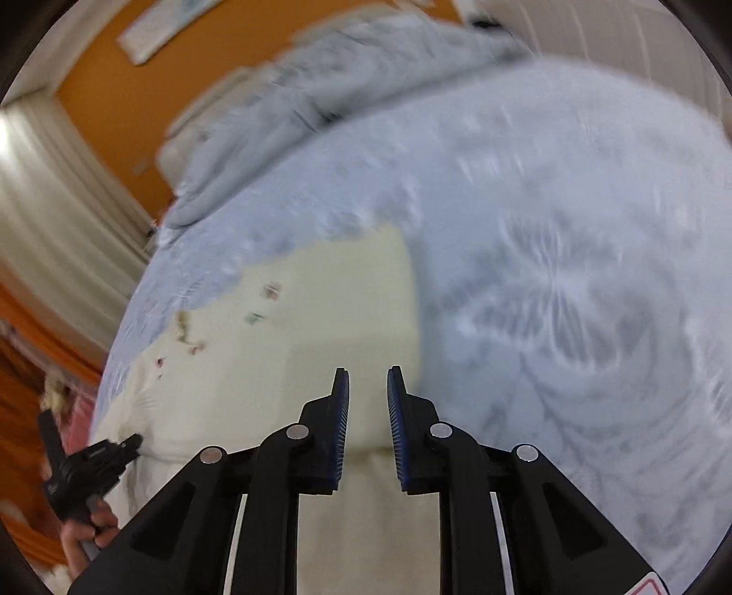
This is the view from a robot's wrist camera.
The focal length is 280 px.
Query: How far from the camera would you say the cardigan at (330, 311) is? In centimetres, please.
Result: approximately 21.9 cm
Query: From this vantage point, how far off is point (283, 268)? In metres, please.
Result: approximately 0.290 m
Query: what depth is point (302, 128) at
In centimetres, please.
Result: approximately 67.6 cm
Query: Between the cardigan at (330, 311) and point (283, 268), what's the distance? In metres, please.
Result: approximately 0.103 m
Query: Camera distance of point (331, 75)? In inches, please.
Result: approximately 24.4 in
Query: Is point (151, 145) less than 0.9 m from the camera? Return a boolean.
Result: false
